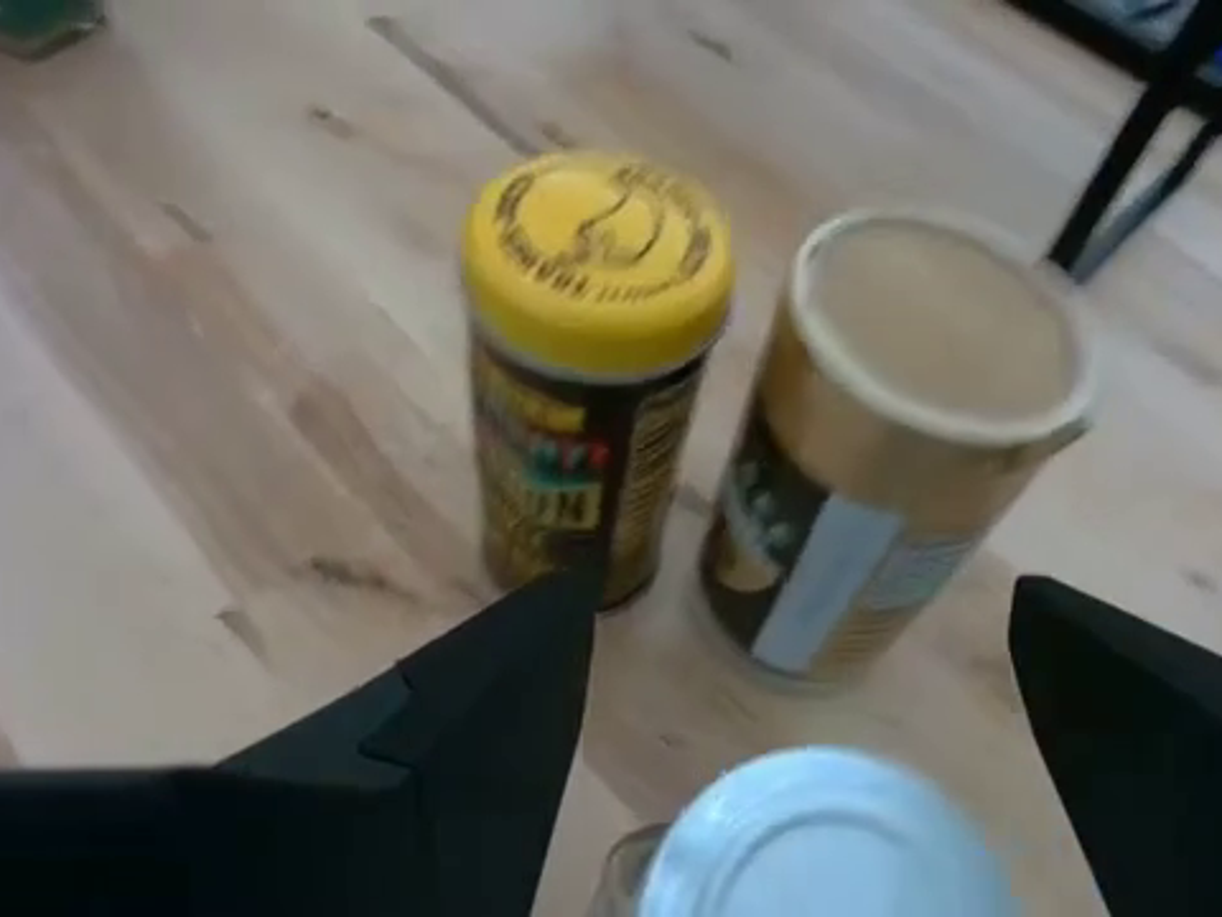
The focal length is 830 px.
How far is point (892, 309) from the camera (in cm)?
14.8
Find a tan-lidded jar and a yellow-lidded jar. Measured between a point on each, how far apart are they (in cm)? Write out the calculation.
Tan-lidded jar: pixel (920, 390), depth ≈ 13.5 cm
Yellow-lidded jar: pixel (599, 238), depth ≈ 14.4 cm
Gap across the image ≈ 6.1 cm
Depth gap = 14.4 - 13.5 = 0.9 cm
Distance = sqrt(gap across the image^2 + depth gap^2) = sqrt(6.1^2 + 0.9^2) = 6.2 cm
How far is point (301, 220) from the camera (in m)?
0.286
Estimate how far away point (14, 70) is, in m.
0.303
